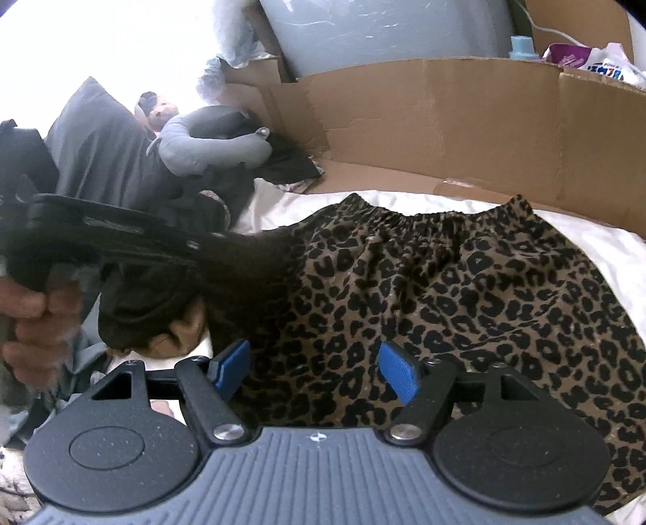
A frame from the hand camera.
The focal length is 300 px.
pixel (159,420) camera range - 2.2 inches
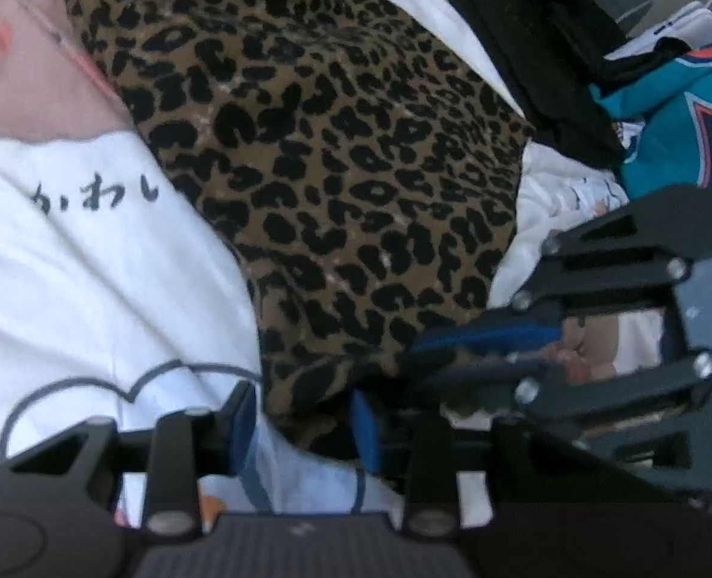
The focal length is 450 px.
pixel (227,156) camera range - 8.1 inches
